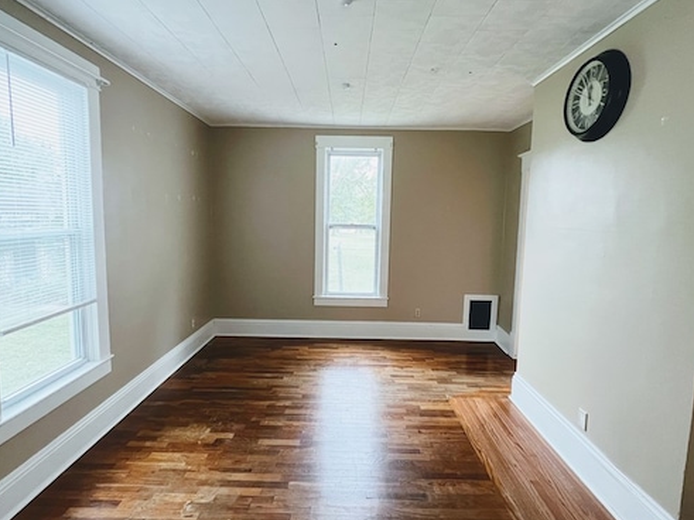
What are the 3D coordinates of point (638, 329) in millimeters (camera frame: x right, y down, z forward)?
(1407, 339, 1919)

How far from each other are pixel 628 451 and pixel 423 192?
3.35m

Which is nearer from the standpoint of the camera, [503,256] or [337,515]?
[337,515]

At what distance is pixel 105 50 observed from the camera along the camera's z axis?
2.56 meters

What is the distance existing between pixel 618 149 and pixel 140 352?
357cm

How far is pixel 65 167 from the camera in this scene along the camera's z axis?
2308mm

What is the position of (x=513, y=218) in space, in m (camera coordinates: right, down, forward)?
(1.89, -0.47, 4.49)

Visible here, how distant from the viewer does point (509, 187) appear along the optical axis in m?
4.66

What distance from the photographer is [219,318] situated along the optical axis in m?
4.98

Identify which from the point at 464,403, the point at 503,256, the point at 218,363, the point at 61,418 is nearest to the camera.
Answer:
the point at 61,418

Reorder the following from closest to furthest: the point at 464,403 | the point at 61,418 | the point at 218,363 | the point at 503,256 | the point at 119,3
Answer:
the point at 119,3, the point at 61,418, the point at 464,403, the point at 218,363, the point at 503,256

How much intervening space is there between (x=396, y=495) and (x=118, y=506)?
4.75 ft

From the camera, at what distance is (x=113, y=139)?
2753mm

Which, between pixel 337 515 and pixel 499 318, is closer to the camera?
pixel 337 515

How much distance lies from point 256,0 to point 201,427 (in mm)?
2675

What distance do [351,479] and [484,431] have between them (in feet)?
3.67

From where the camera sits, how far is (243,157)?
478 centimetres

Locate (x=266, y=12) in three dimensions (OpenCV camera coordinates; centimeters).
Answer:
(-41, -125, 198)

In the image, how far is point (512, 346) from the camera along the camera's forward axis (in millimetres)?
4442

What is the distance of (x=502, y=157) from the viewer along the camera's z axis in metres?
4.74

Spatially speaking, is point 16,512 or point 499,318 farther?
point 499,318

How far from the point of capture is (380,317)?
496cm

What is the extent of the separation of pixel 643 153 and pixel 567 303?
1.02 meters
